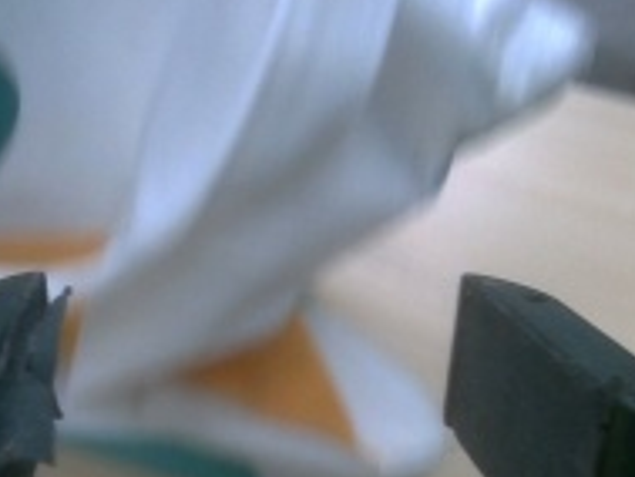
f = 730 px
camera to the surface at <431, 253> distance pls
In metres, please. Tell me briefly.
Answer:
The camera is separated from the surface at <431, 253> by 0.381 metres.
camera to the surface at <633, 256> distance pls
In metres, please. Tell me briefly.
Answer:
The camera is separated from the surface at <633, 256> by 0.397 metres.
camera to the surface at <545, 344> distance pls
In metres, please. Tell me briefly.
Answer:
The camera is separated from the surface at <545, 344> by 0.086 metres.
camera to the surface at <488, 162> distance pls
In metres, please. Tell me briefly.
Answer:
The camera is separated from the surface at <488, 162> by 0.442 metres.
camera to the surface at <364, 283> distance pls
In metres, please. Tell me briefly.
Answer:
The camera is separated from the surface at <364, 283> by 0.358 metres.
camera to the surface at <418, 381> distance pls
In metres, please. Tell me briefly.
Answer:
The camera is separated from the surface at <418, 381> by 0.316 metres.
